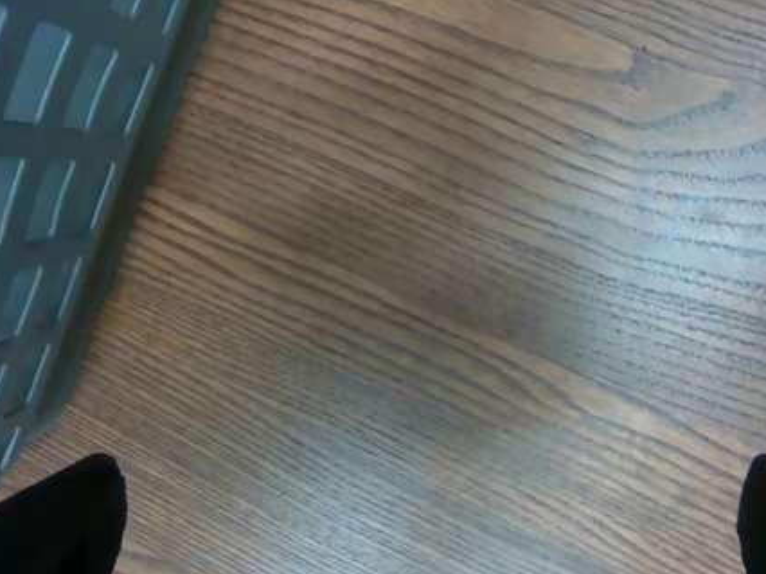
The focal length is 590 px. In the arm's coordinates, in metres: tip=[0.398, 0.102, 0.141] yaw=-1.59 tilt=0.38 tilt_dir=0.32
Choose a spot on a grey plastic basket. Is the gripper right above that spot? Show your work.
Grey plastic basket: pixel (18, 56)
Going straight down, the gripper lands at: (468, 328)
Gap right in the image ~ -0.107 m
Gap up in the image ~ 0.082 m
Image right, in the arm's axes = (cos(yaw), sin(yaw)) = (cos(-1.59), sin(-1.59)) = (-0.019, -1.000)
Image up, in the arm's axes = (-sin(yaw), cos(yaw)) = (1.000, -0.019)
Move = gap right * image right + gap up * image up = -0.107 * (-0.019, -1.000) + 0.082 * (1.000, -0.019) = (0.084, 0.105) m
New position = tip + move = (0.398, 0.102) + (0.084, 0.105) = (0.482, 0.207) m
Length of the move = sqrt(0.084**2 + 0.105**2) = 0.134 m
Lined up (within 0.02 m)? 0.134 >= 0.02, so no
